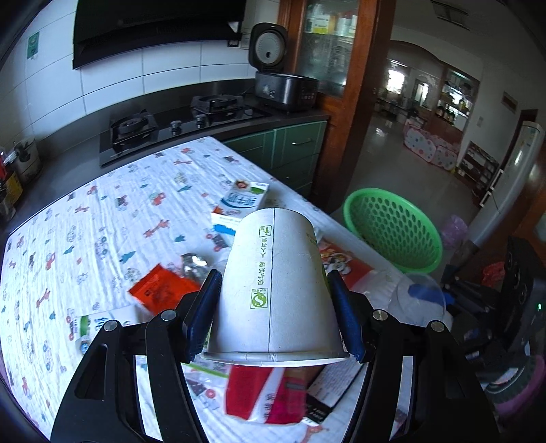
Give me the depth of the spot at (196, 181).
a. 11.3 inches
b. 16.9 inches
b. 16.9 inches
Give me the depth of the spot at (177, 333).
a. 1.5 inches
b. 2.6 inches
b. 2.6 inches
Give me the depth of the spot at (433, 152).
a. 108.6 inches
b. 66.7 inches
a. 108.6 inches
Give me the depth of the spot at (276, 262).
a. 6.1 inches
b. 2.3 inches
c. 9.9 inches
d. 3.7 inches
d. 3.7 inches
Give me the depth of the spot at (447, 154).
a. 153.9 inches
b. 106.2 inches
b. 106.2 inches
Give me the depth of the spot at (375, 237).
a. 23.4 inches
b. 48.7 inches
a. 23.4 inches
